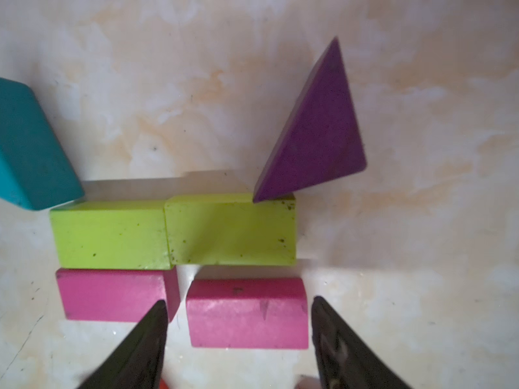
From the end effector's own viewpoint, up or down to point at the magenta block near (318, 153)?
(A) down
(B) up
(B) up
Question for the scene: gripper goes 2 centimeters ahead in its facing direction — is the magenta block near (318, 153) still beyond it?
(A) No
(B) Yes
(A) No
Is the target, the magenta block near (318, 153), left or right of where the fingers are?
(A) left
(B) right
(B) right
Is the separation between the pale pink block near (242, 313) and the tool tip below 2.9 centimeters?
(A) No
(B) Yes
(B) Yes
